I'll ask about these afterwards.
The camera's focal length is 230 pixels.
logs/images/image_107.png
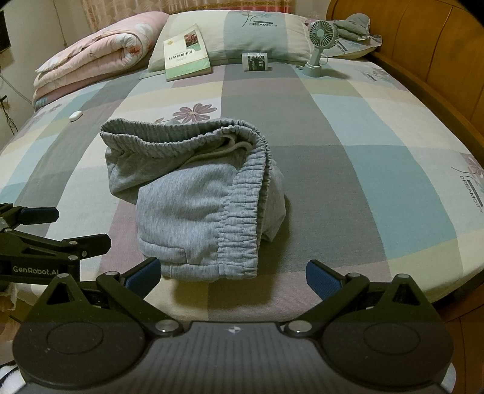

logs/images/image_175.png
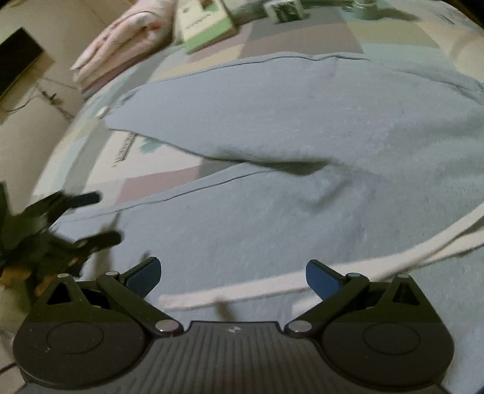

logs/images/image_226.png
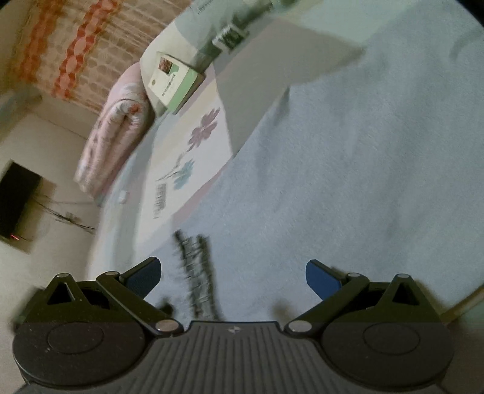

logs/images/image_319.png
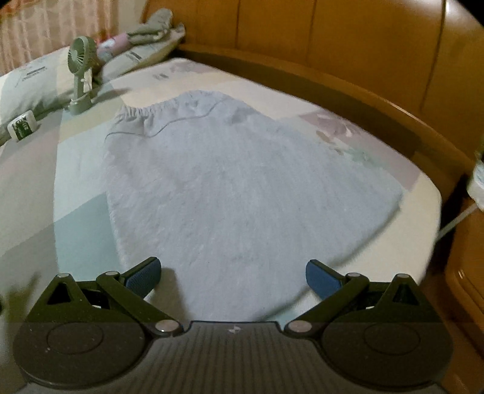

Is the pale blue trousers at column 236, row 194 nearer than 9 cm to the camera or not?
No
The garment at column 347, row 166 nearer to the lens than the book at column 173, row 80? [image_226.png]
Yes
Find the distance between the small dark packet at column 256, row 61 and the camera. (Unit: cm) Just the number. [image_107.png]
63.1
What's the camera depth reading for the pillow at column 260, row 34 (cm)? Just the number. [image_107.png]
65.1
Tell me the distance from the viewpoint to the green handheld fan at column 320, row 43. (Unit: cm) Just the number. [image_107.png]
53.7
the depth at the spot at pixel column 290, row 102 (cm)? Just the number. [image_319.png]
42.0
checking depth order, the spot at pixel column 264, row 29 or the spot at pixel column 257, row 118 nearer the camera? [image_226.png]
spot at pixel column 257, row 118
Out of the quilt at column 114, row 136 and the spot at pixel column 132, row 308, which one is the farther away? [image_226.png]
quilt at column 114, row 136
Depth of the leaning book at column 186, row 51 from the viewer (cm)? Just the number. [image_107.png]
68.1
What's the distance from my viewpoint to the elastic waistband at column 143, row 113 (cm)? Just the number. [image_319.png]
30.3
